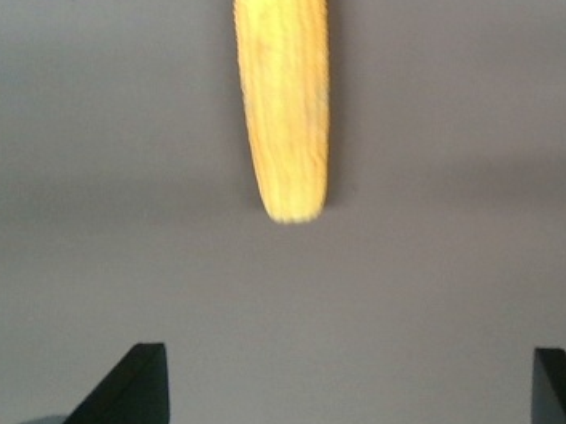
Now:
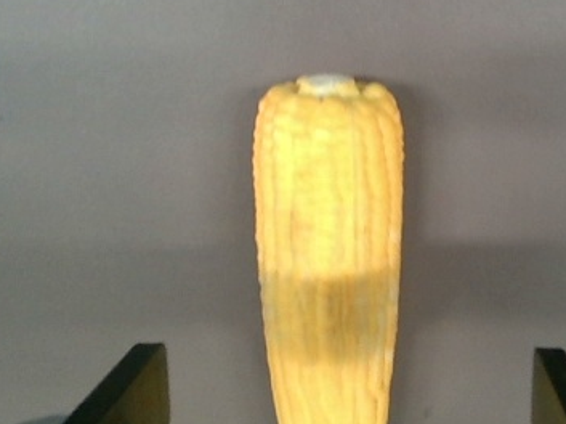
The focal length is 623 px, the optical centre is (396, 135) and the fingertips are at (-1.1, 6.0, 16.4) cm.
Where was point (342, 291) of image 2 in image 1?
[290, 88]
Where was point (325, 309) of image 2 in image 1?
[281, 99]
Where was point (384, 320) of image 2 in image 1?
[316, 109]
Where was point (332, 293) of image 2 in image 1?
[285, 89]
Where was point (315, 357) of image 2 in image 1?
[276, 131]
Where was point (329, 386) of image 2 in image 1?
[285, 148]
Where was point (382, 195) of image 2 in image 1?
[311, 29]
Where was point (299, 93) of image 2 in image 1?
out of view
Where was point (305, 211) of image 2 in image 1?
[265, 38]
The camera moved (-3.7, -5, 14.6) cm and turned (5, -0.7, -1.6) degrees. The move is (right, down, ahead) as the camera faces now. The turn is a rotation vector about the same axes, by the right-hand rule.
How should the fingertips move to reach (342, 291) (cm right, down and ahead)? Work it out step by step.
In image 1: (290, 88)
Lens distortion: small
With the camera's turn undone = (290, 88) rotated by (-5, 0.7, 1.6) degrees = (299, 140)
Disparity in y = 140 - 291 = -151 px
Pixels from centre = 140 - 135 = 5 px
Depth = (focal length × move down - pixels from centre × move ahead) / disparity = (623 × (-5) - 5 × 14.6) / (-151) = (-3115 - 73) / (-151) = -3188 / (-151) = 21.1 cm
Right of the camera = (x - centre x) × depth / focal length = (342 - 396) × 21.1 / 623 = -1.8 cm
Down from the camera = (y - centre y) × depth / focal length = (291 - 135) × 21.1 / 623 = 5.3 cm
Offset = (right, down, depth) - fingertips = (-1.8, 5.3, 21.1) - (-1.1, 6.0, 16.4) = (-0.7, -0.7, 4.7) cm
Between the fingers? no
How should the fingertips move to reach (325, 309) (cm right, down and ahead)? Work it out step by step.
In image 1: (281, 99)
Lens distortion: small
With the camera's turn undone = (281, 99) rotated by (-5, 0.7, 1.6) degrees = (289, 150)
Disparity in y = 150 - 309 = -159 px
Pixels from centre = 150 - 135 = 15 px
Depth = (focal length × move down - pixels from centre × move ahead) / disparity = (623 × (-5) - 15 × 14.6) / (-159) = (-3115 - 219) / (-159) = -3334 / (-159) = 21.0 cm
Right of the camera = (x - centre x) × depth / focal length = (325 - 396) × 21.0 / 623 = -2.4 cm
Down from the camera = (y - centre y) × depth / focal length = (309 - 135) × 21.0 / 623 = 5.9 cm
Offset = (right, down, depth) - fingertips = (-2.4, 5.9, 21.0) - (-1.1, 6.0, 16.4) = (-1.3, -0.1, 4.6) cm
Between the fingers? no
